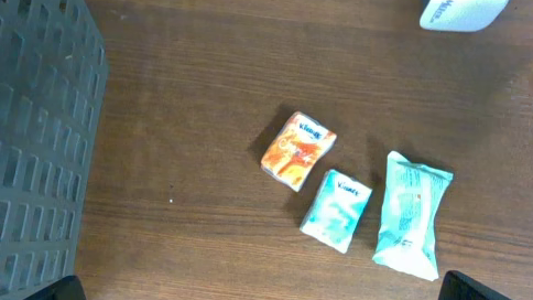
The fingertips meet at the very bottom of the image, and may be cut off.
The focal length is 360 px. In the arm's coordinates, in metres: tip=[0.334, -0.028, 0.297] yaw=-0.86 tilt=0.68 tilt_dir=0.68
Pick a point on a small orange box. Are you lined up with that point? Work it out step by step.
Small orange box: pixel (302, 143)
Where the gripper would land, going straight down: (256, 259)
Error right in the picture ≈ 0.049 m
Error up in the picture ≈ 0.126 m
Picture right, in the arm's axes = (cos(yaw), sin(yaw)) = (cos(-0.86), sin(-0.86)) = (0.652, -0.758)
Picture up, in the arm's axes = (-sin(yaw), cos(yaw)) = (0.758, 0.652)
Move = error right · picture right + error up · picture up = 0.049 · (0.652, -0.758) + 0.126 · (0.758, 0.652) = (0.127, 0.045) m
New position = tip + move = (0.334, -0.028) + (0.127, 0.045) = (0.461, 0.017) m
Length of the move = √(0.127² + 0.045²) = 0.135 m
Lined up (within 0.02 m)? 0.135 ≥ 0.02, so no
